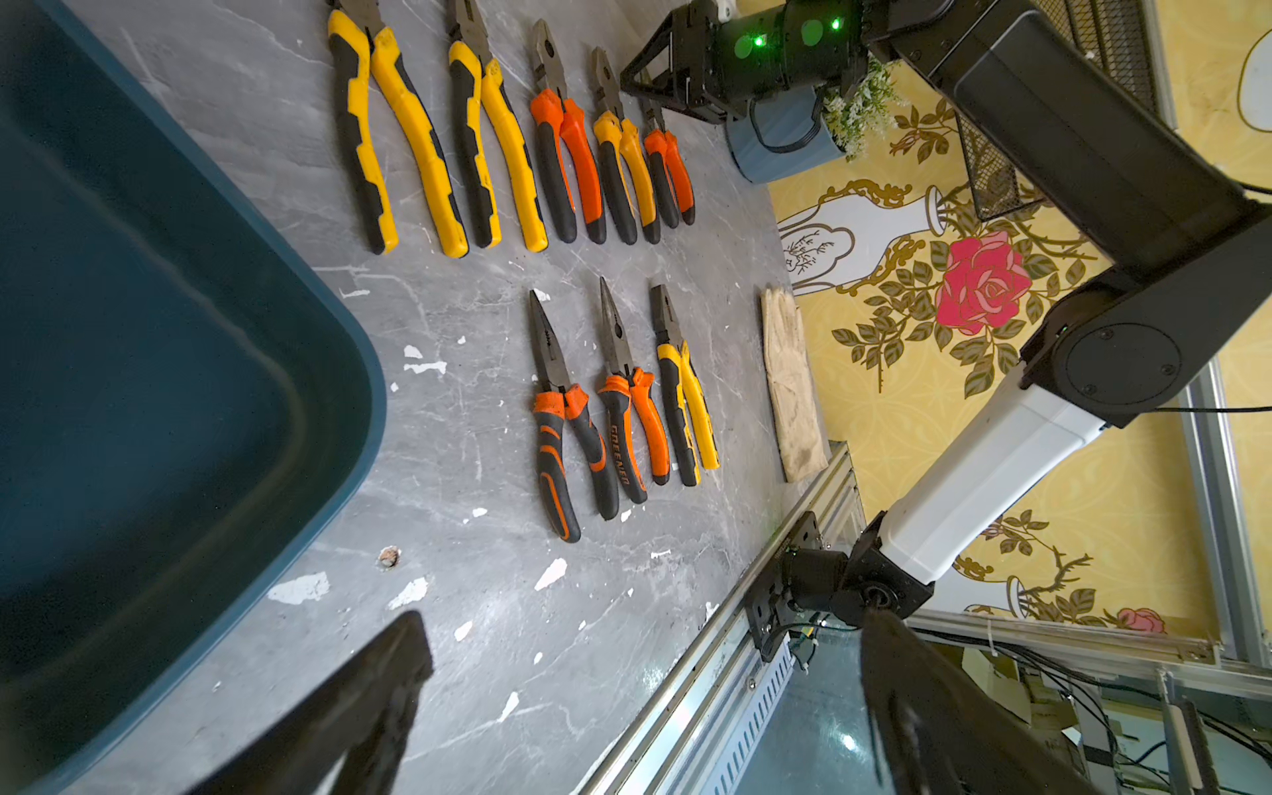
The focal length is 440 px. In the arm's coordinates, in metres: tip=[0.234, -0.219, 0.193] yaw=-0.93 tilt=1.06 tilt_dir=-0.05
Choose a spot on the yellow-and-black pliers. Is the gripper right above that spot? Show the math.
Yellow-and-black pliers: at (682, 387)
Going straight down, the gripper lands at: (353, 570)
Offset right in the picture ≈ 0.252 m
Offset up in the picture ≈ 0.132 m
Picture right, in the arm's axes = (cos(yaw), sin(yaw)) = (cos(-0.93), sin(-0.93)) = (0.598, -0.802)
Picture up, in the arm's axes = (-sin(yaw), cos(yaw)) = (0.802, 0.598)
Move = offset right × picture right + offset up × picture up = 0.252 × (0.598, -0.802) + 0.132 × (0.802, 0.598) = (0.257, -0.123) m
Goal = tip + move = (0.234, -0.219) + (0.257, -0.123) = (0.491, -0.342) m
Length of the move = √(0.257² + (-0.123)²) = 0.285 m
Lined up (within 0.02 m)? 0.285 ≥ 0.02, so no
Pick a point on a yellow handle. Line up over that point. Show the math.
Yellow handle: at (386, 56)
Going straight down, the gripper lands at: (353, 570)
Offset right in the picture ≈ -0.028 m (as if seen from straight overhead; perspective puts the point's pixel right of the landing spot)
Offset up in the picture ≈ 0.255 m
Picture right, in the arm's axes = (cos(yaw), sin(yaw)) = (cos(-0.93), sin(-0.93)) = (0.598, -0.802)
Picture up, in the arm's axes = (-sin(yaw), cos(yaw)) = (0.802, 0.598)
Move = offset right × picture right + offset up × picture up = -0.028 × (0.598, -0.802) + 0.255 × (0.802, 0.598) = (0.188, 0.175) m
Goal = tip + move = (0.234, -0.219) + (0.188, 0.175) = (0.422, -0.044) m
Length of the move = √(0.188² + 0.175²) = 0.257 m
Lined up before moving (within 0.02 m)? 0.257 ≥ 0.02, so no
